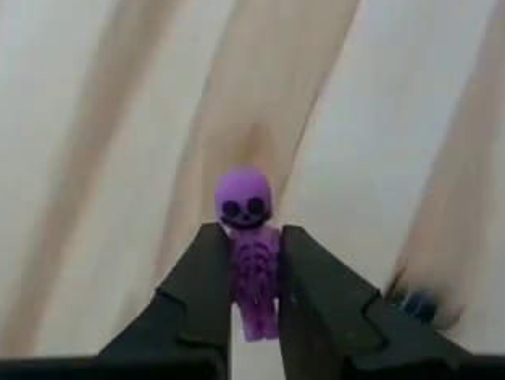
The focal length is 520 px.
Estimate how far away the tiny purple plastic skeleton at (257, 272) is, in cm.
10.2
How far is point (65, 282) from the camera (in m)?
0.202
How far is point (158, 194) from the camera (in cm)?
19.7
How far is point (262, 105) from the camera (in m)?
0.193
